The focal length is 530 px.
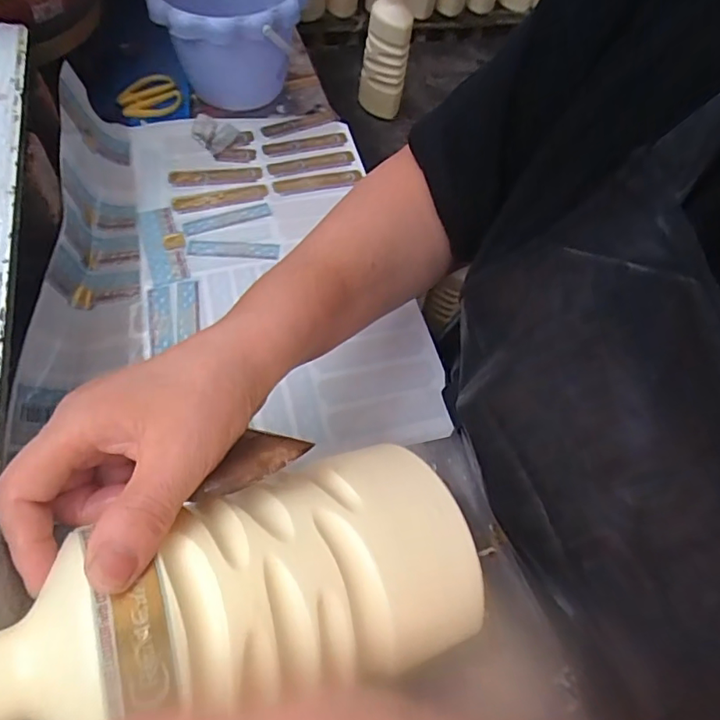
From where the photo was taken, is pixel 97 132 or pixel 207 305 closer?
pixel 207 305

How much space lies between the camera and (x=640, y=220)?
0.23 meters

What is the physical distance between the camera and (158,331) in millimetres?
430

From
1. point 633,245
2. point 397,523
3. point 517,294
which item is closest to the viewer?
point 633,245

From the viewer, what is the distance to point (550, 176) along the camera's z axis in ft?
0.86

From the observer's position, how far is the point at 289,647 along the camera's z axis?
0.20 meters

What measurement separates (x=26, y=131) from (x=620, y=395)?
417mm

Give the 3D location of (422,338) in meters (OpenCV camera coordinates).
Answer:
(0.053, -0.018, 0.454)

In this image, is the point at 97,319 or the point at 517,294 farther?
the point at 97,319

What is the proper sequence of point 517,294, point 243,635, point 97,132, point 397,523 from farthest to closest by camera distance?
point 97,132 > point 517,294 > point 397,523 > point 243,635

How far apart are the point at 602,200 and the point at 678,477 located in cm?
12.4

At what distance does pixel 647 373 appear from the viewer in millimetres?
238

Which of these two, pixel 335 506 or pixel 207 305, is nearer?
pixel 335 506

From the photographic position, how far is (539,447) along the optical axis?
11.21 inches

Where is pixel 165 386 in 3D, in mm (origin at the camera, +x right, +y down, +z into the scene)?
(-82, 11, 222)

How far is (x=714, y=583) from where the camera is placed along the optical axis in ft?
0.74

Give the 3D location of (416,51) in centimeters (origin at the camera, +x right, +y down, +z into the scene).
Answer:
(12.2, -66.6, 112.3)

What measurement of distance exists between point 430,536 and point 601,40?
239 millimetres

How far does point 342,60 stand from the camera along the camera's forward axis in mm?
1154

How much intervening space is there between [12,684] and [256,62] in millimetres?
549

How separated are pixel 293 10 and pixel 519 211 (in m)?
0.38

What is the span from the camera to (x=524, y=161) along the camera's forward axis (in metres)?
0.28

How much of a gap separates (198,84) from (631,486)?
1.891 ft
